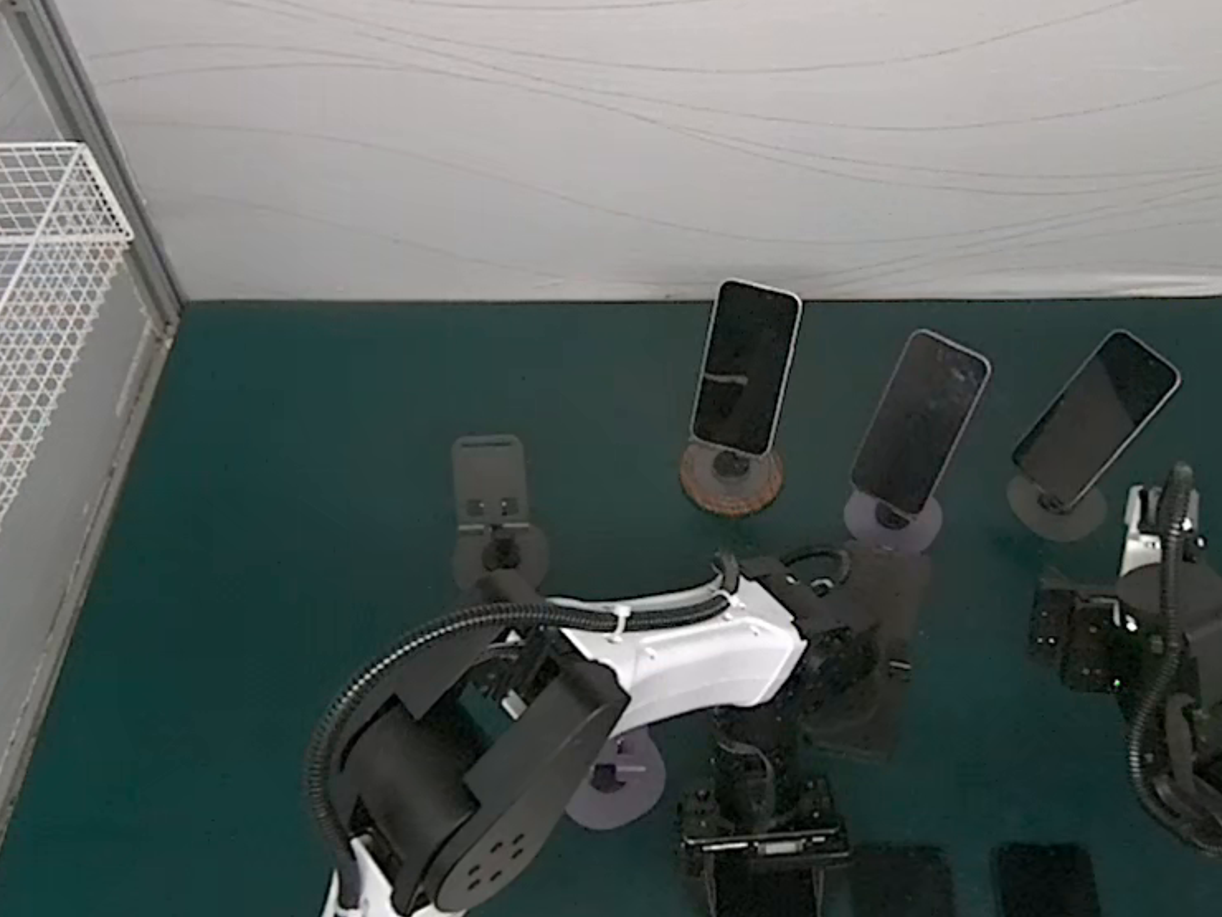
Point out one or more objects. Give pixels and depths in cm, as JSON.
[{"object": "phone on wooden stand", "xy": [758, 326], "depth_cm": 102.1}, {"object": "wooden round stand", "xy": [727, 486], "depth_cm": 110.1}, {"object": "grey round stand", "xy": [499, 557], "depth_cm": 105.8}]
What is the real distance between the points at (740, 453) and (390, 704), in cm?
54.8
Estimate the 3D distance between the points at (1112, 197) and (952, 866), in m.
0.67
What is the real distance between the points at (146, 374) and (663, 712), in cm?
86.4
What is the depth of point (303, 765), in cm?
50.2
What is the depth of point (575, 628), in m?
0.57
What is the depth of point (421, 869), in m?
0.52
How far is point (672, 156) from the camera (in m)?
1.15
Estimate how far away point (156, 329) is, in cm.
125.7
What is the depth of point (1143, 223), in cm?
120.0
